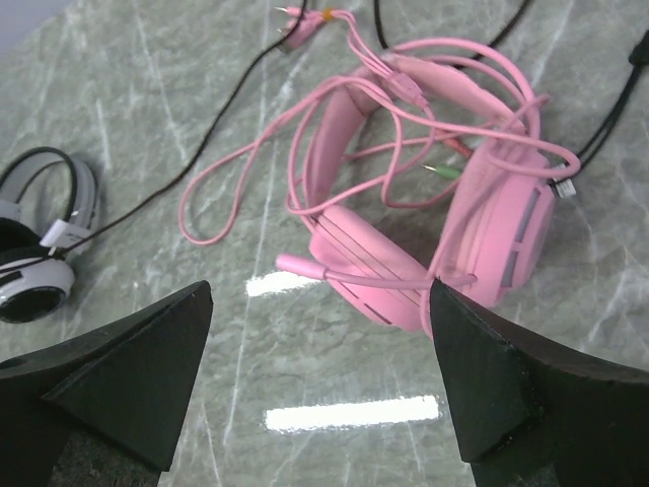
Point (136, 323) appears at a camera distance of 10 centimetres.
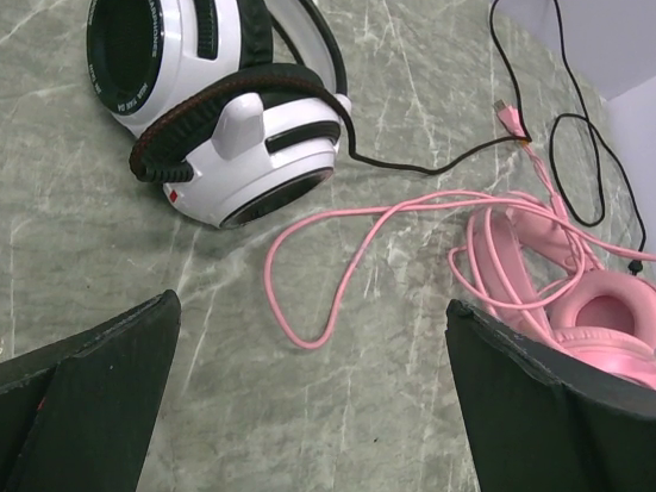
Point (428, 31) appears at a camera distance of 52 centimetres.
